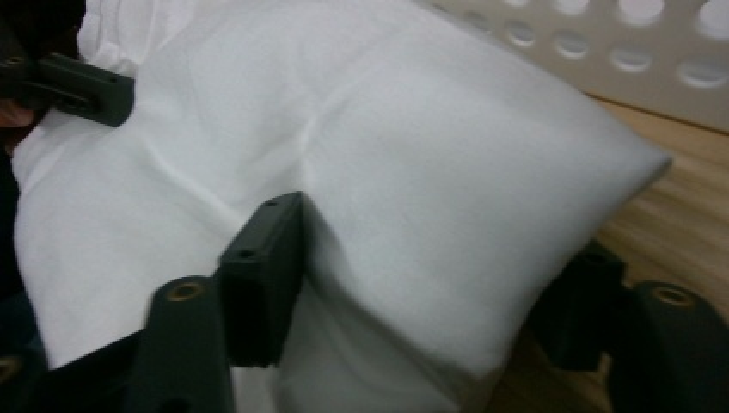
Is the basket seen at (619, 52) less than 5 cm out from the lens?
No.
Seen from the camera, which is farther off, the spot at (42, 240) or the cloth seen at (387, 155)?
The spot at (42, 240).
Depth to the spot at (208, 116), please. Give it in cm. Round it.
15 cm.
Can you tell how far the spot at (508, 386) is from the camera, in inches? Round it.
3 in.
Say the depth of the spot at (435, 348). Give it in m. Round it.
0.08 m.
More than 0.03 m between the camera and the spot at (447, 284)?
Yes.
